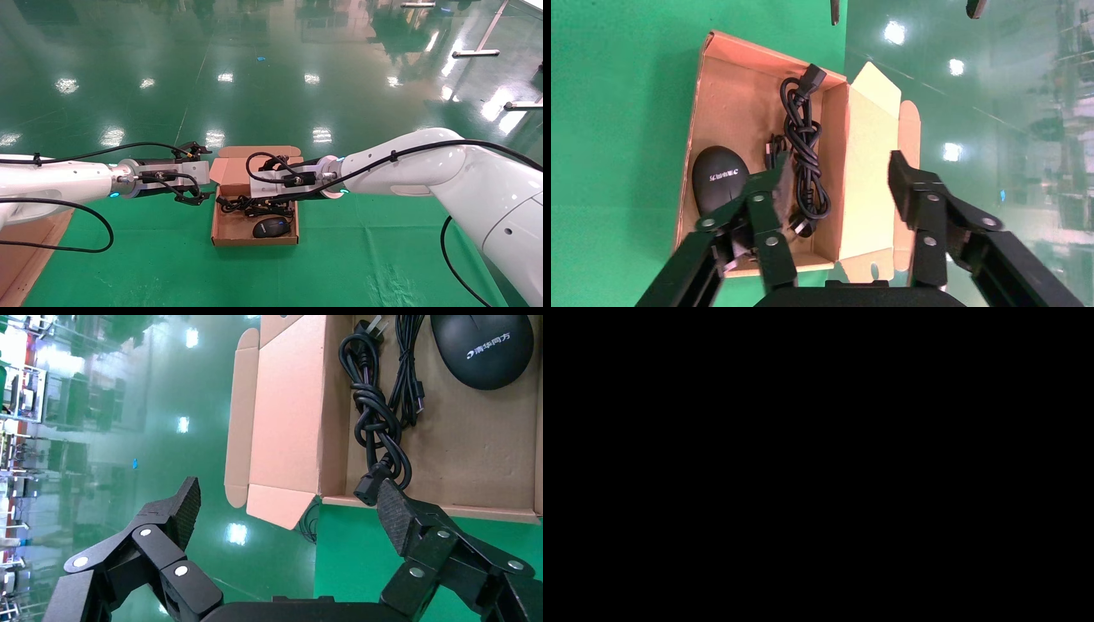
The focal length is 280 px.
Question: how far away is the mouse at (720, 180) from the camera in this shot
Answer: about 28.2 centimetres

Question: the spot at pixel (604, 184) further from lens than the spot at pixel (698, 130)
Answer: no

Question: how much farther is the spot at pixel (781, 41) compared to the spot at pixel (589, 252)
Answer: about 12.5 centimetres

